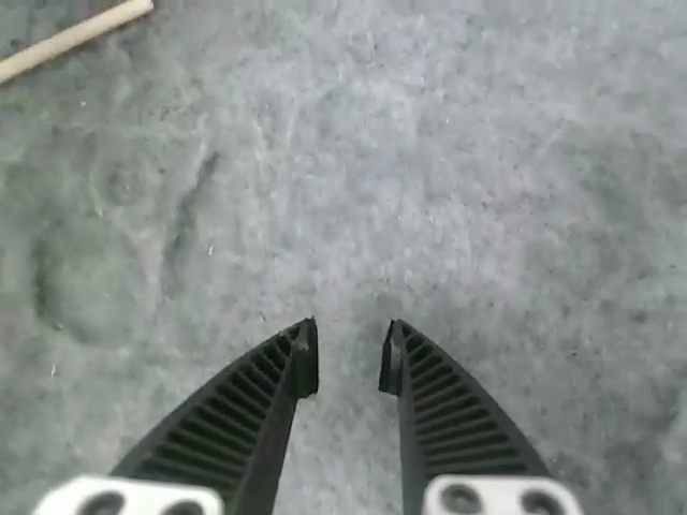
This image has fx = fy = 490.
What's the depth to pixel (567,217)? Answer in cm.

15.5 cm.

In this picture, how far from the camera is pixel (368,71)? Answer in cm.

16.9 cm.

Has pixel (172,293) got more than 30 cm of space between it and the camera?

No.

